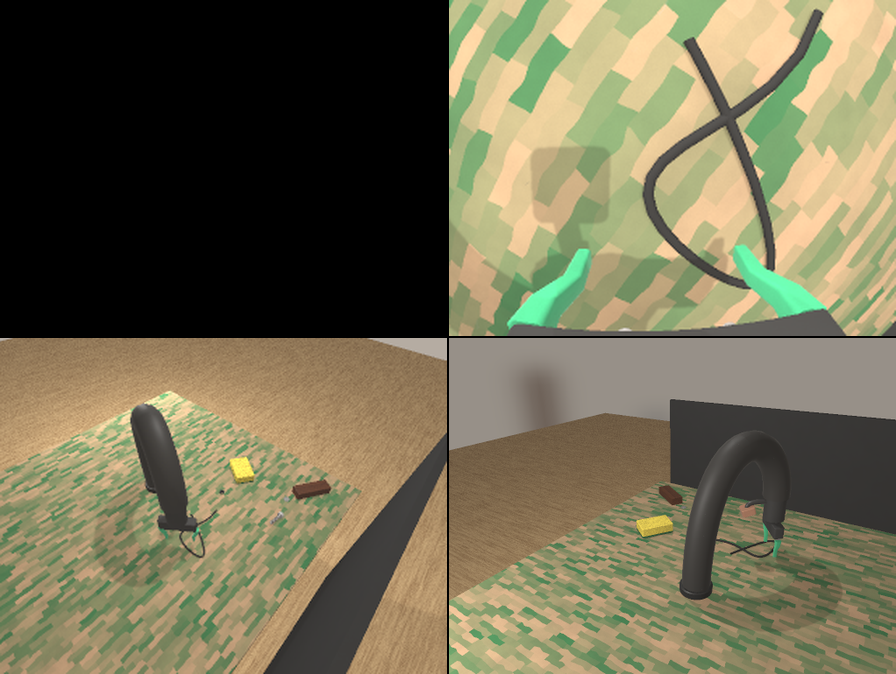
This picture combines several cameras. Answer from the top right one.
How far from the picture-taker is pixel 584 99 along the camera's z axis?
14.6 cm

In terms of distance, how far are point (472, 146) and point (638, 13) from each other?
0.13 metres

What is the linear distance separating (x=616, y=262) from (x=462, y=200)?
0.392ft

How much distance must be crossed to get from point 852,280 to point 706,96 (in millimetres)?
215

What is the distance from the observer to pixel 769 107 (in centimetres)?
15.8

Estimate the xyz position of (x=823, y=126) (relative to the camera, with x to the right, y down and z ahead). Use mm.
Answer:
(103, -29, 165)

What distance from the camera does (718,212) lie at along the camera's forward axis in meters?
0.17

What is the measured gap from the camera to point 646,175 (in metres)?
0.16

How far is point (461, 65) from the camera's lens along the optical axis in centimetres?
13.0

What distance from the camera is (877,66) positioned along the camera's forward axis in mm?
158

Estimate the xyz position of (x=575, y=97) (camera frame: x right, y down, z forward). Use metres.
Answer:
(-0.055, -0.041, 0.145)

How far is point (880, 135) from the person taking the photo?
0.17 meters

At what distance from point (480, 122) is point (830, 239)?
10.51 inches

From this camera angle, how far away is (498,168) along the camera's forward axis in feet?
0.49

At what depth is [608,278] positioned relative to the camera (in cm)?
17.5

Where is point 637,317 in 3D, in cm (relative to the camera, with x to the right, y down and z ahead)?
(-2.6, 11.5, 18.6)
